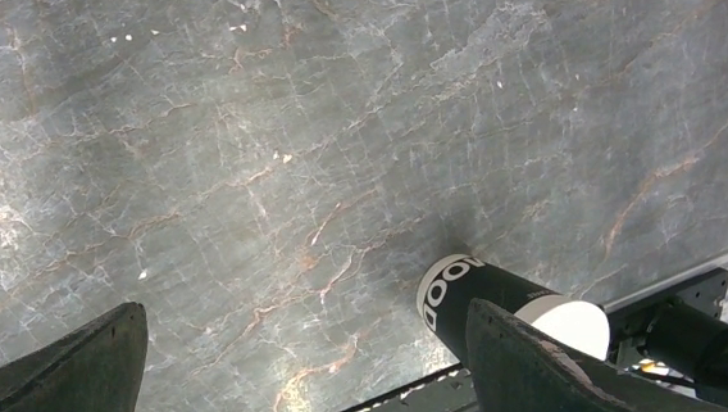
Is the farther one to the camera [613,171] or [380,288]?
[613,171]

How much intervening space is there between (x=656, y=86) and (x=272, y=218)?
1.118ft

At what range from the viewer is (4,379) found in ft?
0.281

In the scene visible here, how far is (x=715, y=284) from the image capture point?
2.000 feet

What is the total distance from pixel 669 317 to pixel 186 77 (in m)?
0.505

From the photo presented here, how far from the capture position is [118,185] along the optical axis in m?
0.294

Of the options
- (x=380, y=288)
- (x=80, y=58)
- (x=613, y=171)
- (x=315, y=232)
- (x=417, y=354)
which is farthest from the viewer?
(x=613, y=171)

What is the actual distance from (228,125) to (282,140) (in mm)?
35

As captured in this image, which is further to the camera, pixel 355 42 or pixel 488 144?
pixel 488 144

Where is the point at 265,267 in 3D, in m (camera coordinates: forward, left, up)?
(0.354, 0.064, -0.040)

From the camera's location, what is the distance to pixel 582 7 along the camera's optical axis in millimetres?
416

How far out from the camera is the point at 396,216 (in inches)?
15.46

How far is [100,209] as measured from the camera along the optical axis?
0.962ft

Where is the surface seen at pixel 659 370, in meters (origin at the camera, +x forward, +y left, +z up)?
(0.616, -0.316, -0.178)

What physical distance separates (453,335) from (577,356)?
284mm

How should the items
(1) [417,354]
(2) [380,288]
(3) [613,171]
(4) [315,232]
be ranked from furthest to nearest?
(3) [613,171] → (1) [417,354] → (2) [380,288] → (4) [315,232]

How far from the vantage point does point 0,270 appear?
0.276 meters

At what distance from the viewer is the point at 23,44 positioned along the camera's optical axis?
255 millimetres

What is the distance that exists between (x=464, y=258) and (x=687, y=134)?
0.838ft

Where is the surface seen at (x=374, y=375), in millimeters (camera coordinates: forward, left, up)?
(429, -8, -133)

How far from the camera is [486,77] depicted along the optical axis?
39.4 cm

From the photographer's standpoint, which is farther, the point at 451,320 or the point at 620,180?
the point at 620,180

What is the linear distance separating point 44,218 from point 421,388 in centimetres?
31.6
